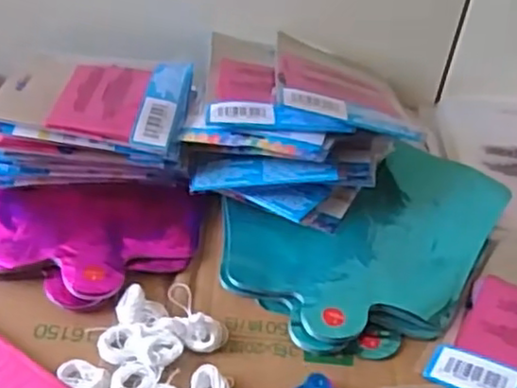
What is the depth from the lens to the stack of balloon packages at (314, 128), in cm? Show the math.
Edges: (207, 74), (423, 142)
Actual size parallel to the image plane ≈ 19.1 cm
Size in pixels = √((423 - 207)² + (142 - 74)²) = 226 px
Focal length ≈ 680 px
Distance = focal length × actual size / size in pixels = 680 × 19.1 / 226 = 57.5 cm
